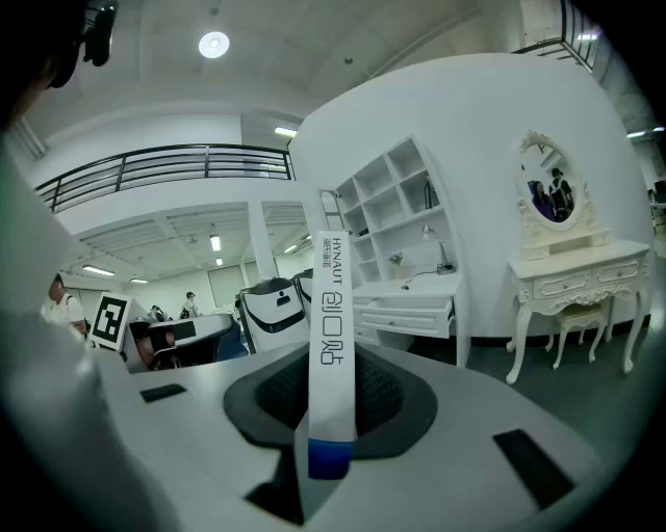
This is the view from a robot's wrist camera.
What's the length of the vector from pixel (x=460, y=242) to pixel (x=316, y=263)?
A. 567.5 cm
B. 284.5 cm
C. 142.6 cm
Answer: C. 142.6 cm
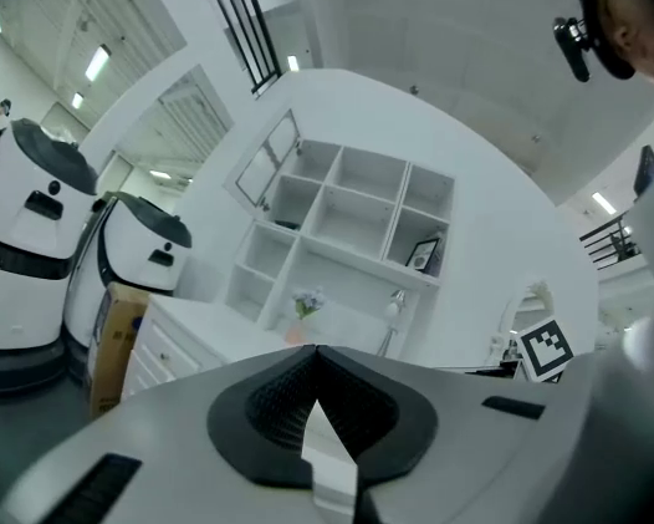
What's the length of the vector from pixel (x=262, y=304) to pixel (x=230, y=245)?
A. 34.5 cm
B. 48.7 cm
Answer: B. 48.7 cm
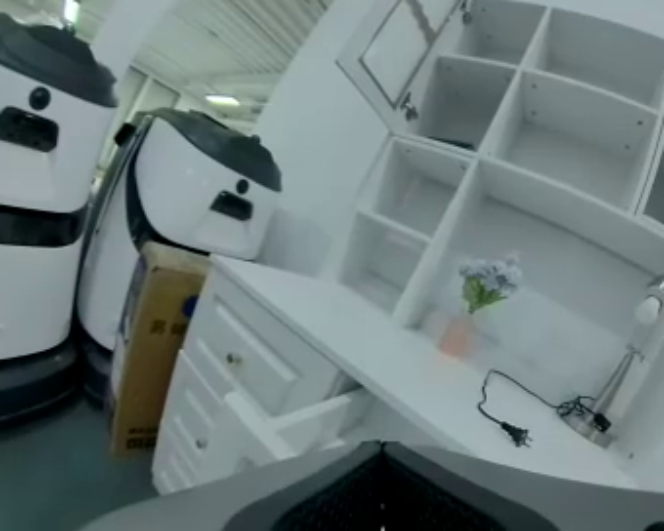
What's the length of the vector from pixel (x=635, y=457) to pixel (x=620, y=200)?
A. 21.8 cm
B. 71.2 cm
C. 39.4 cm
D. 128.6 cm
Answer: B. 71.2 cm
